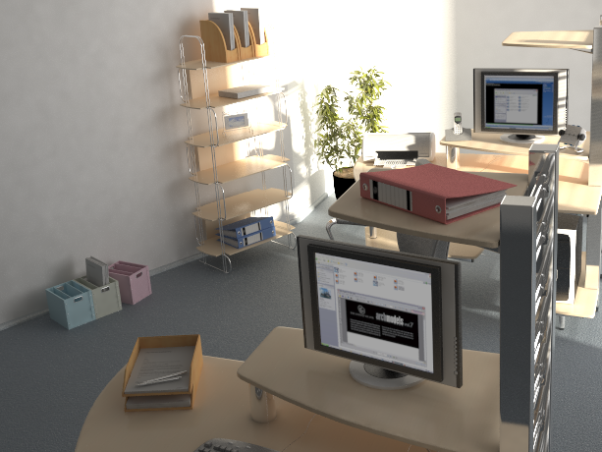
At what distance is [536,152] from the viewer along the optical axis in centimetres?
241

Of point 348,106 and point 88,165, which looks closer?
point 88,165

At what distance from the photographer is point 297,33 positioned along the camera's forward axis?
6430mm

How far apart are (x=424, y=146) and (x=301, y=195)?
1623mm

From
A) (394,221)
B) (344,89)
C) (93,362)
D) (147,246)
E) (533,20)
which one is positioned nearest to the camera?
(394,221)

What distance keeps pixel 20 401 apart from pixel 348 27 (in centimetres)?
391

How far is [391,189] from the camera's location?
2298mm

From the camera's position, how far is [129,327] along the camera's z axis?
16.8ft

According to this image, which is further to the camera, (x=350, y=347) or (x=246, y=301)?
(x=246, y=301)

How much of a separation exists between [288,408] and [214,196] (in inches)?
135

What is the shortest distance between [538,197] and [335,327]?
713mm

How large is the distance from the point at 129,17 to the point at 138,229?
1.38 m

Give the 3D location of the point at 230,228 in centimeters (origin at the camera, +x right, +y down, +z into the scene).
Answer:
(-48, 2, 589)

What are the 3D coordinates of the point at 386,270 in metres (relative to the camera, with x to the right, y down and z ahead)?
(0.24, 0.13, 2.48)

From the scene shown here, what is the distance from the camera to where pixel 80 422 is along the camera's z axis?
4.17 metres

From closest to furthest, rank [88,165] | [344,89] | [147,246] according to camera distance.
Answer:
[88,165] < [147,246] < [344,89]

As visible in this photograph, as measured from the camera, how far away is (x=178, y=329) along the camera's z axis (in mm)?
5051

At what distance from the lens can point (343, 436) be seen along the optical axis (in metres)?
2.65

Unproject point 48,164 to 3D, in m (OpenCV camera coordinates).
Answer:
(-1.53, -0.37, 5.19)

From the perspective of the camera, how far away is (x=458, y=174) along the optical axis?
7.92 feet

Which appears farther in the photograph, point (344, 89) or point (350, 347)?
point (344, 89)

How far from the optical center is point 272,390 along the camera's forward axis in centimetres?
262

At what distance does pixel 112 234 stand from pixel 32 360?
1090 millimetres
